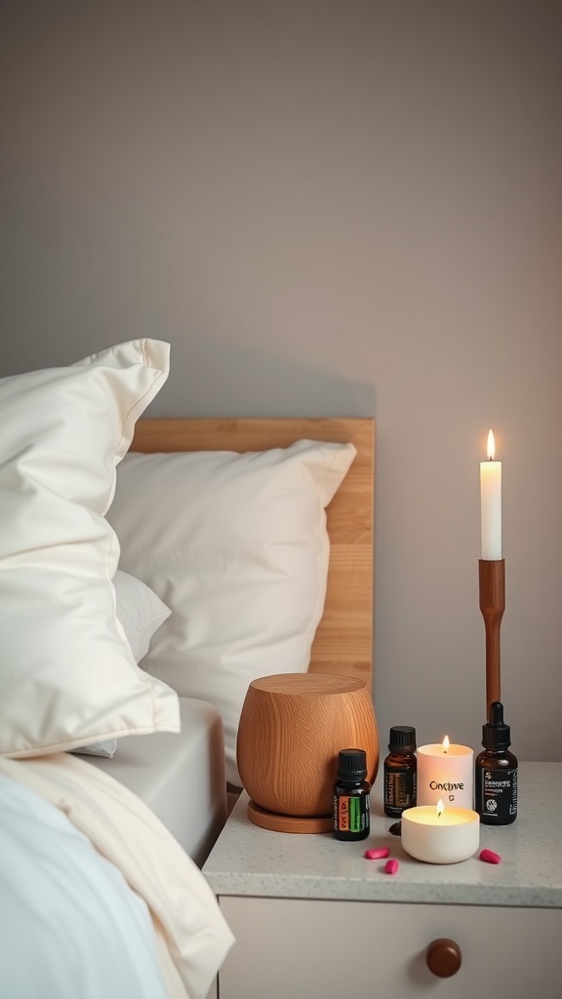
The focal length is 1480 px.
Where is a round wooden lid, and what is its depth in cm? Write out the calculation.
Position in the image: (307, 683)
Endpoints: (250, 683), (364, 683)
Size in pixels = 364 - 250 = 114 px
Physical size ≈ 10.1 cm
Depth = focal length * physical size / size in pixels = 1480 * 10.1 / 114 = 131.1 cm
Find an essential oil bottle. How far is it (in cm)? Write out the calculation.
Position in the image: (496, 773)
Endpoints: (495, 700), (496, 824)
Size in pixels = sqrt((496 - 495)^2 + (824 - 700)^2) = 124 px
Physical size ≈ 10.6 cm
Depth = focal length * physical size / size in pixels = 1480 * 10.6 / 124 = 126.5 cm
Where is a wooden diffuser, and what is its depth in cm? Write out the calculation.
Position in the image: (302, 745)
Endpoints: (268, 827), (330, 673)
Size in pixels = sqrt((330 - 268)^2 + (827 - 673)^2) = 166 px
Physical size ≈ 14.1 cm
Depth = focal length * physical size / size in pixels = 1480 * 14.1 / 166 = 125.7 cm
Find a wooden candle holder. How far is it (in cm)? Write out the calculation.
Position in the image: (492, 622)
Endpoints: (488, 716), (492, 560)
Size in pixels = sqrt((492 - 488)^2 + (716 - 560)^2) = 156 px
Physical size ≈ 14.0 cm
Depth = focal length * physical size / size in pixels = 1480 * 14.0 / 156 = 132.8 cm
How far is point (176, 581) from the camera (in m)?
1.463
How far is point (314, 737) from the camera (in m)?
1.254
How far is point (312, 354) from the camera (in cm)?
161.4
